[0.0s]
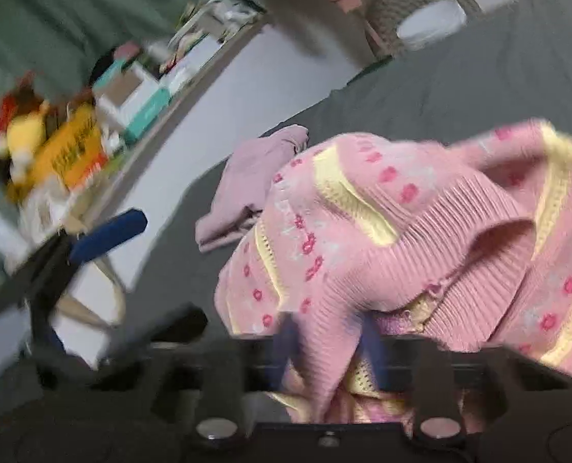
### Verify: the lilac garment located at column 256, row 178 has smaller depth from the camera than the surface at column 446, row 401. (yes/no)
no

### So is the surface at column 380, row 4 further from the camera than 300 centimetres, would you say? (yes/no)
no

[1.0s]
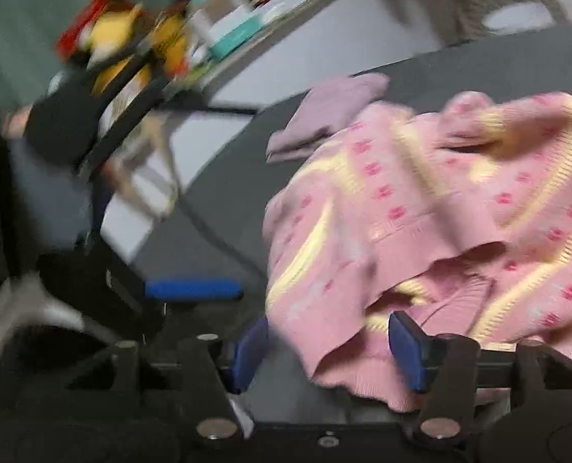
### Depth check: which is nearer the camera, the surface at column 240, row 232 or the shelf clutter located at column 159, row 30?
the surface at column 240, row 232

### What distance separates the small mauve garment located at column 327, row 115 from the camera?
about 47.6 centimetres

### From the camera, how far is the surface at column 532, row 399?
about 5.6 centimetres

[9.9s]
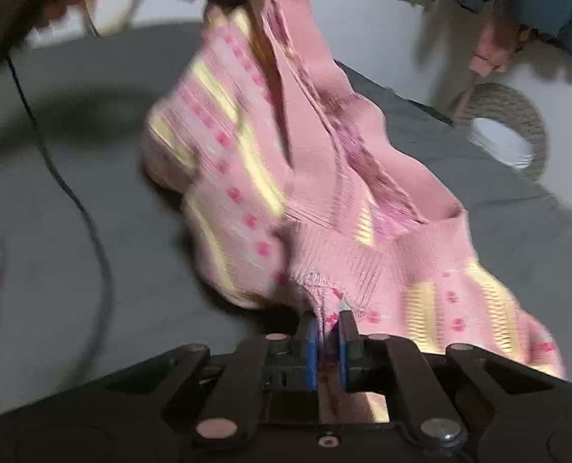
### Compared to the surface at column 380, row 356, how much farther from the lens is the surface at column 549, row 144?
about 116.2 centimetres

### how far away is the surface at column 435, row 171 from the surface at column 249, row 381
about 34.7 centimetres

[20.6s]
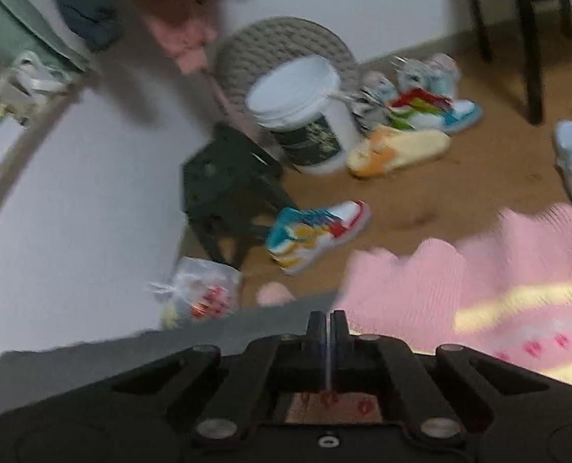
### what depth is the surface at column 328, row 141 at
about 97.9 centimetres

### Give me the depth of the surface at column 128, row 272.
about 86.9 centimetres

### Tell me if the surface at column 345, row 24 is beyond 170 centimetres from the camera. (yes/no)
no

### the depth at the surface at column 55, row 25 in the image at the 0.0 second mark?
about 121.8 centimetres

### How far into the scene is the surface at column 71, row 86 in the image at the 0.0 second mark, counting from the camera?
about 128.0 centimetres

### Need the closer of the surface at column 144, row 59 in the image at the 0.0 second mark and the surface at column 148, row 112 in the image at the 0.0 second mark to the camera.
the surface at column 148, row 112 in the image at the 0.0 second mark

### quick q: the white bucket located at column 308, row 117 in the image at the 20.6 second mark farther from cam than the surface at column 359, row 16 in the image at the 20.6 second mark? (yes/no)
no

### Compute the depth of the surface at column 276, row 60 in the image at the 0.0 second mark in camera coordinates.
about 115.8 centimetres

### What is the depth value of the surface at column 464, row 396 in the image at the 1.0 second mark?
about 6.3 centimetres

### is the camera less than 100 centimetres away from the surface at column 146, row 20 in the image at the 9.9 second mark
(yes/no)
yes

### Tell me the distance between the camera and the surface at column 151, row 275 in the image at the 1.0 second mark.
about 57.6 centimetres

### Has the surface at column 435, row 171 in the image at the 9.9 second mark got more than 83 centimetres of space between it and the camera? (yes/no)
no

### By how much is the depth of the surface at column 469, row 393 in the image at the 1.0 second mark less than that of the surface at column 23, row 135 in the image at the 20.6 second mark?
59.2 centimetres

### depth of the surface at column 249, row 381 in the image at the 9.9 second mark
about 7.4 centimetres

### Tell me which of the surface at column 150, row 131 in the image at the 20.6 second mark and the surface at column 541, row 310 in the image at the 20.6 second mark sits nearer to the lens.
the surface at column 541, row 310 in the image at the 20.6 second mark

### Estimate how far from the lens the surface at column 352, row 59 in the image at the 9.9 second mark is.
about 105.9 centimetres

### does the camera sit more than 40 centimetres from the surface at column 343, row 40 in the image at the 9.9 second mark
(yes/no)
yes

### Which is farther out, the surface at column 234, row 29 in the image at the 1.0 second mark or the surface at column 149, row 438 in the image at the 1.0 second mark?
the surface at column 234, row 29 in the image at the 1.0 second mark

